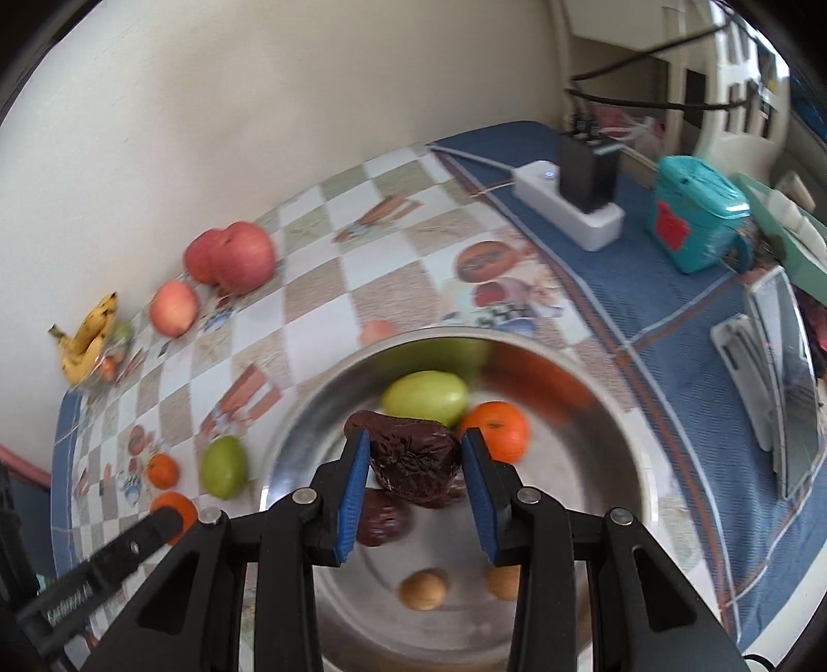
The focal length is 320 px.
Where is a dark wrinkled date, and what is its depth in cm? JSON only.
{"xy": [414, 456], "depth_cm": 10.8}
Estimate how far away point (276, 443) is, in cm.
18.4
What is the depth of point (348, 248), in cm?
29.7
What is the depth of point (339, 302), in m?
0.26
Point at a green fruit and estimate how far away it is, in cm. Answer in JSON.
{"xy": [426, 395], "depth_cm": 17.2}
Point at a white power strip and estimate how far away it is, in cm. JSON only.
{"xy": [595, 229], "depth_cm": 21.3}
